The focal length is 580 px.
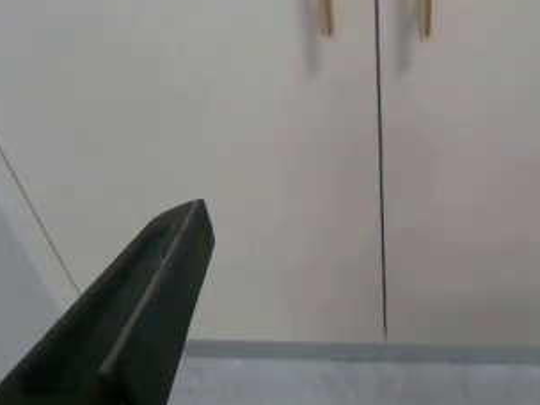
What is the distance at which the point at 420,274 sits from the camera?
0.643m

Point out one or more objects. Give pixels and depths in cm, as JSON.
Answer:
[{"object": "cupboard doors", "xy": [379, 95], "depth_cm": 50.5}]

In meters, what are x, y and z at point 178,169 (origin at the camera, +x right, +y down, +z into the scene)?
(-0.086, -0.031, 0.596)

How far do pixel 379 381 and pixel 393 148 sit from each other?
0.433 m

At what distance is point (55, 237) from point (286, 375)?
38.2 centimetres

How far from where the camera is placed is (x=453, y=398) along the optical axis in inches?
30.67

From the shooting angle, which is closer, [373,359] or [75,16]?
[75,16]

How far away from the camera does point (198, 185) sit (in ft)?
1.990

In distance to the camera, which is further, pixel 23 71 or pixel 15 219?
pixel 15 219

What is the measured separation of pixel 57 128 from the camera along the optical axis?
1.928 ft

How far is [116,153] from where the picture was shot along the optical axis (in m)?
0.596

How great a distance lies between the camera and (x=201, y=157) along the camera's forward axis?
581 millimetres

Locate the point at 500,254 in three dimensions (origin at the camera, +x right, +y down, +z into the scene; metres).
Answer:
(0.251, 0.057, 0.603)

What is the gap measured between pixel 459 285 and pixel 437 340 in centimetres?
11.3

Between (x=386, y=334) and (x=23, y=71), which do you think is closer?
(x=23, y=71)

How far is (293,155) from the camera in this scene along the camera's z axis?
560 millimetres

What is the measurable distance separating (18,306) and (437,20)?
0.546 m

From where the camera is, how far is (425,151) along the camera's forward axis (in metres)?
0.530
